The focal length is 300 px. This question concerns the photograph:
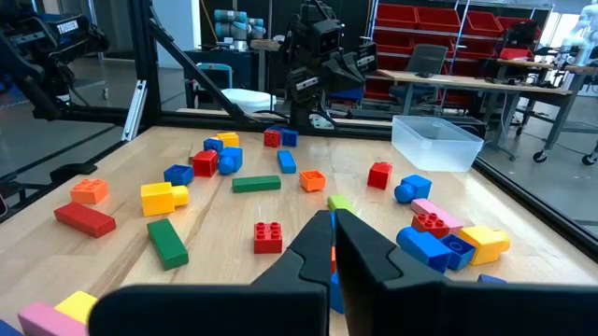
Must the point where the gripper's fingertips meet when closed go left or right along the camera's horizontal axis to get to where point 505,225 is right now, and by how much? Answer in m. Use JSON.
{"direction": "right", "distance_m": 0.286}

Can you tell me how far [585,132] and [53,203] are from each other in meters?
4.429

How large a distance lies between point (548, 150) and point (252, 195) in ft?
12.456

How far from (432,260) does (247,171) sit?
328 mm

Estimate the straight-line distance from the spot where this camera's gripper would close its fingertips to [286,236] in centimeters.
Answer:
27.0

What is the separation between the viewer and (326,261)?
2.69 inches

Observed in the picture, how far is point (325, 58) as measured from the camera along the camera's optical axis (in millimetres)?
551

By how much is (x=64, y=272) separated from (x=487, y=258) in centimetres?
45.1

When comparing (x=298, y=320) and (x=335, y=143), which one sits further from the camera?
(x=335, y=143)

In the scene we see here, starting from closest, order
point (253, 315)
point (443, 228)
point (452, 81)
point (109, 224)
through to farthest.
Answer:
point (253, 315) < point (109, 224) < point (443, 228) < point (452, 81)

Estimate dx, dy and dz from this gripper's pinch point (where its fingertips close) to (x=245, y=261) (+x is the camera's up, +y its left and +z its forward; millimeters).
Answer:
(-81, 70, 216)

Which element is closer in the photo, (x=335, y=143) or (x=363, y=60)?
(x=363, y=60)

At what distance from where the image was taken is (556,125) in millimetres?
2950

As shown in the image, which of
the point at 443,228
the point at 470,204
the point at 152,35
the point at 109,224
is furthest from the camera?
the point at 152,35

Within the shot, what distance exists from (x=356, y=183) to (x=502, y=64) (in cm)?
279.9

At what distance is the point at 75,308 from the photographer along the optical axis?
23.4 centimetres

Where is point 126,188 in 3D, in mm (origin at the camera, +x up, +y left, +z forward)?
(-27, 256, 443)

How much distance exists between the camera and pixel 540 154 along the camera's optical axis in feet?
9.991

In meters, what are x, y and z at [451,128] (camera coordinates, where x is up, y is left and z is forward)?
(0.094, -0.344, 0.688)

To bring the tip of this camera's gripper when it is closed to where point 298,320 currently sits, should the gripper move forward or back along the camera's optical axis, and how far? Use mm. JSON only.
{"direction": "back", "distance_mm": 72}

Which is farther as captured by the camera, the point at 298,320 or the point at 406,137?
the point at 406,137

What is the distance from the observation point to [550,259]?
372 millimetres

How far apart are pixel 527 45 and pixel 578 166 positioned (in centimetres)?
137.5

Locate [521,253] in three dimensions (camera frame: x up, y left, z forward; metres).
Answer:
(-0.105, -0.278, 0.377)

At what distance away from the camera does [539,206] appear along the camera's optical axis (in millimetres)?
459

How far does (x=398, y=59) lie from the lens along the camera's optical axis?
8.640ft

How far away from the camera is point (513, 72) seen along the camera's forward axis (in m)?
2.655
